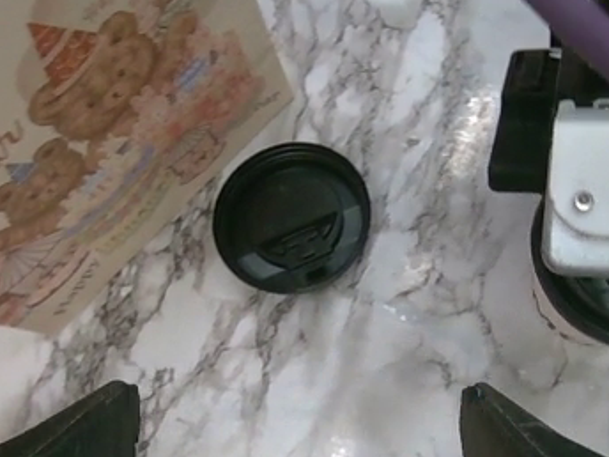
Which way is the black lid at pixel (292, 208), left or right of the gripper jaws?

Left

